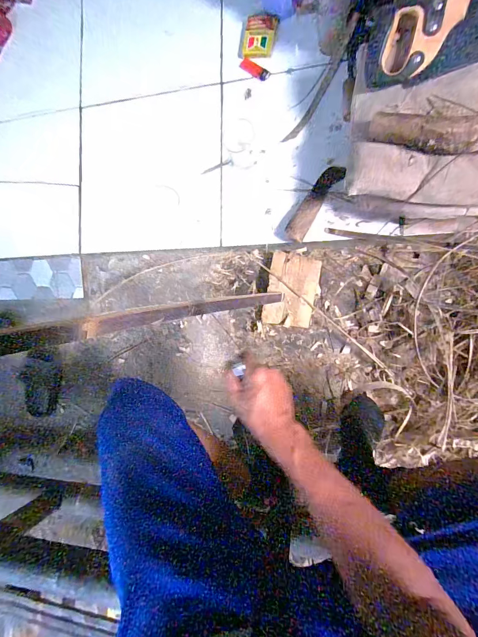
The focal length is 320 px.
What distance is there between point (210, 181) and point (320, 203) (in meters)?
0.270

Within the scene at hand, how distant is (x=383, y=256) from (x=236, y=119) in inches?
18.30

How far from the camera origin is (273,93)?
739 millimetres

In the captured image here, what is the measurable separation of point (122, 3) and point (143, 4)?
0.176ft

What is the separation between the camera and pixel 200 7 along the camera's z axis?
769 millimetres

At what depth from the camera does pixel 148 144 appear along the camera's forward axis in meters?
0.825

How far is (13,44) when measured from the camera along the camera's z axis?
908 mm

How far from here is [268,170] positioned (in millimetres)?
744

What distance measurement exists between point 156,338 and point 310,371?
1.356 ft

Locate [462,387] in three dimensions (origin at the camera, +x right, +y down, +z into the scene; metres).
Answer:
(0.436, 0.135, 0.631)

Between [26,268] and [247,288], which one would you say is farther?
[26,268]

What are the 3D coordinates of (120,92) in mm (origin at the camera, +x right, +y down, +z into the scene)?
(-315, -602, 860)

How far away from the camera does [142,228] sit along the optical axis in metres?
0.834

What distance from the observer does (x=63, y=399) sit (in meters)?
0.948

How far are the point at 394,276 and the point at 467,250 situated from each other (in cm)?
14.1

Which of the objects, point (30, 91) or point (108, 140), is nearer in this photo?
point (108, 140)

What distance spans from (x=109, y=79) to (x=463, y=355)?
3.547 ft

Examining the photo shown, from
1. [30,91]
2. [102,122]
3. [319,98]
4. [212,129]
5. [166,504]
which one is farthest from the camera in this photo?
[30,91]

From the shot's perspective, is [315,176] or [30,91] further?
[30,91]

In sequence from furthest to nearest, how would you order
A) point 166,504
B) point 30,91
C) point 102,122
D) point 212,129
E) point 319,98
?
point 30,91 → point 102,122 → point 212,129 → point 319,98 → point 166,504

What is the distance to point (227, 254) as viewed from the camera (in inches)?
31.79

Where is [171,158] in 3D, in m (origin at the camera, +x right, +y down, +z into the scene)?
(-0.168, -0.400, 0.807)

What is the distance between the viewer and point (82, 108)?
2.828ft
